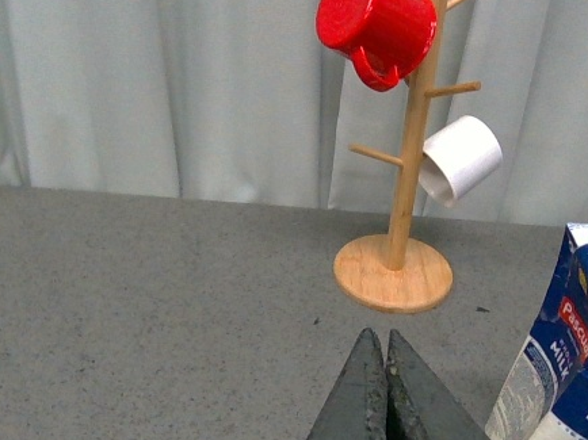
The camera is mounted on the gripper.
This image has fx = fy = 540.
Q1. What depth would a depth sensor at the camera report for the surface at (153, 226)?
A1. approx. 26.0 in

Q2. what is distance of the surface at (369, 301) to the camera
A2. approx. 21.1 in

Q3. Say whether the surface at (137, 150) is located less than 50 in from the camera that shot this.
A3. yes

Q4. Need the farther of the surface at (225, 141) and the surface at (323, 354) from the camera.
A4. the surface at (225, 141)

